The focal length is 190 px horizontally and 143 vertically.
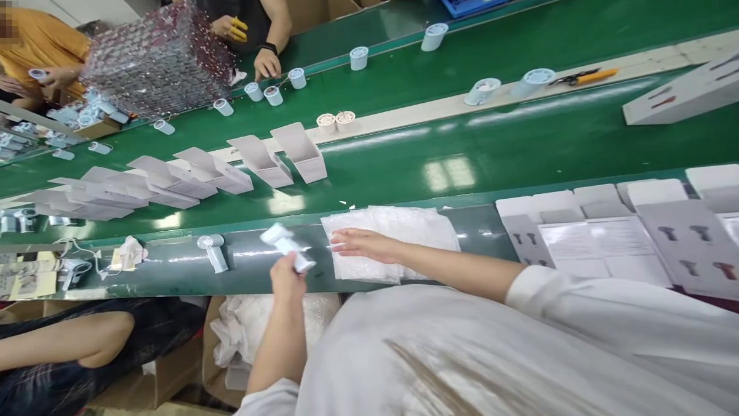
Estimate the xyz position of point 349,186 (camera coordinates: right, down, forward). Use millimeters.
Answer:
(-60, -86, 594)

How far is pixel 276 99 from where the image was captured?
0.631 m

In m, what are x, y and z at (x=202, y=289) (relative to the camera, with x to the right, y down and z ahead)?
(-0.553, 0.380, 0.513)

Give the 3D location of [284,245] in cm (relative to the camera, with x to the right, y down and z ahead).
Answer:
(-17.9, 11.1, 39.0)

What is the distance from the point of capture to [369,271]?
19.33 inches

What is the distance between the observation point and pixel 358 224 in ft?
1.674

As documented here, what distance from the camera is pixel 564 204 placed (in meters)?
0.638

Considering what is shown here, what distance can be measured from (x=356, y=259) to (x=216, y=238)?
449 millimetres

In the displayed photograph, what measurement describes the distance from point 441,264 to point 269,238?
31.7 cm

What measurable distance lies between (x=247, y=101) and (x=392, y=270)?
92.4 cm

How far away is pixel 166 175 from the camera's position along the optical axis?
0.380 m

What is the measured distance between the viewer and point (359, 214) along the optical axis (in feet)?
1.723

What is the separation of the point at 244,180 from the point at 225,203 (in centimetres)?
26.5

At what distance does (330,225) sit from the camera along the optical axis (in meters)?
0.513

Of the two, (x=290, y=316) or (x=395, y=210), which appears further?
(x=395, y=210)

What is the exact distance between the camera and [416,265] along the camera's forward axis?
0.363 m

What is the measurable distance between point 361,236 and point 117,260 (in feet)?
3.159

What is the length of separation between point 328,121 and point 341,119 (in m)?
0.038

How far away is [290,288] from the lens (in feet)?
1.103
